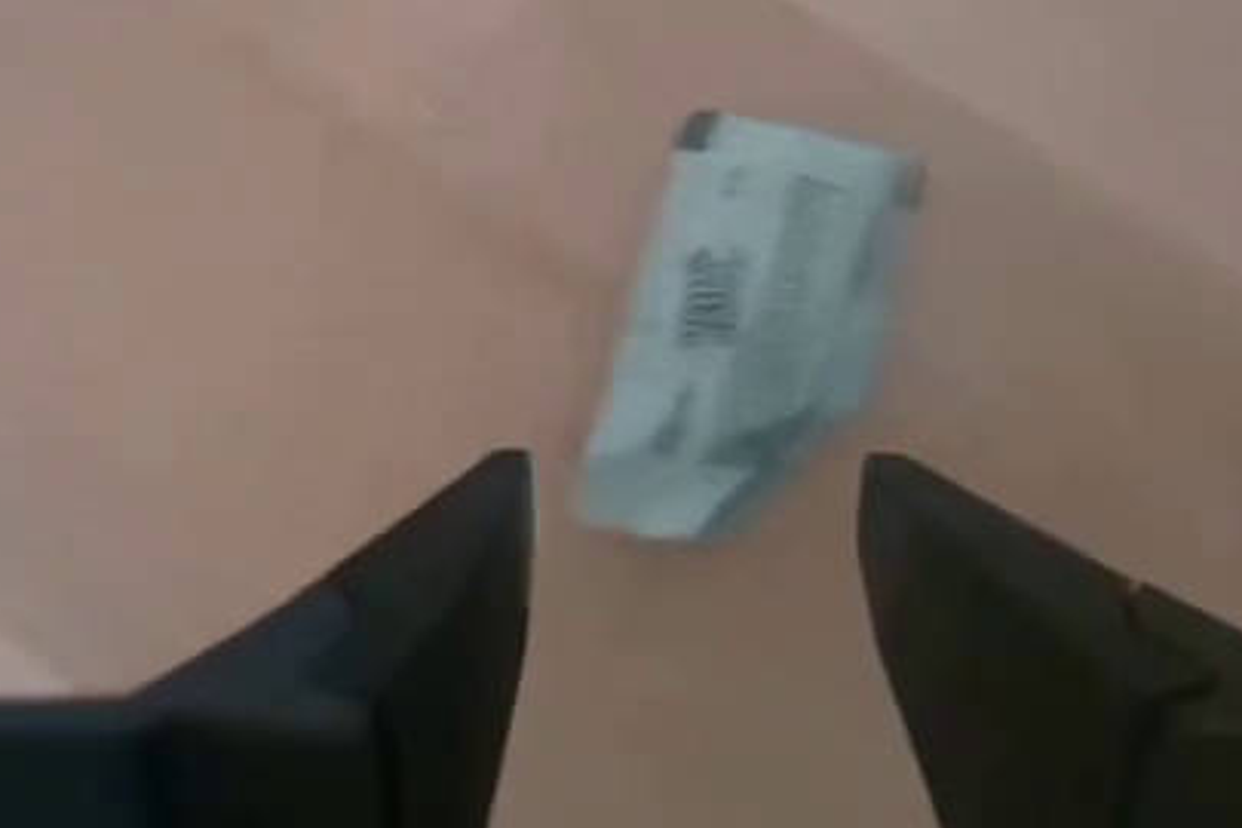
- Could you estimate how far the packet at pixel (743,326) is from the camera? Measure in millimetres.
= 138
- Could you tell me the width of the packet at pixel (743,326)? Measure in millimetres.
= 37
